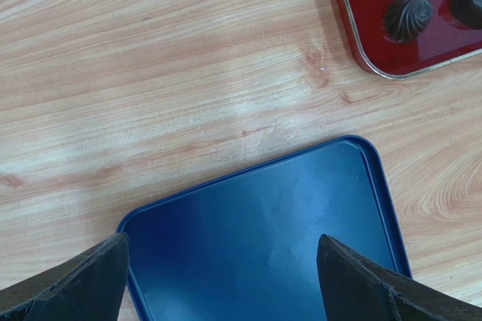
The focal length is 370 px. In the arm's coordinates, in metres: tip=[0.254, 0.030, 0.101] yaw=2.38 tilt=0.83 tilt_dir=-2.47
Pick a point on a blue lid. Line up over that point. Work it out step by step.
Blue lid: pixel (257, 285)
Spot straight below the gripper: (202, 221)
Gap right in the picture ~ 0.039 m
Gap up in the picture ~ -0.045 m
Picture right, in the arm's axes = (cos(yaw), sin(yaw)) = (cos(2.38), sin(2.38)) = (-0.724, 0.690)
Picture up, in the arm's axes = (-sin(yaw), cos(yaw)) = (-0.690, -0.724)
Move = gap right * picture right + gap up * picture up = 0.039 * (-0.724, 0.690) + (-0.045) * (-0.690, -0.724) = (0.003, 0.059) m
Goal = tip + move = (0.254, 0.030) + (0.003, 0.059) = (0.257, 0.089) m
Length of the move = sqrt(0.003**2 + 0.059**2) = 0.059 m
Lined up before the move (within 0.02 m)? 0.059 >= 0.02, so no
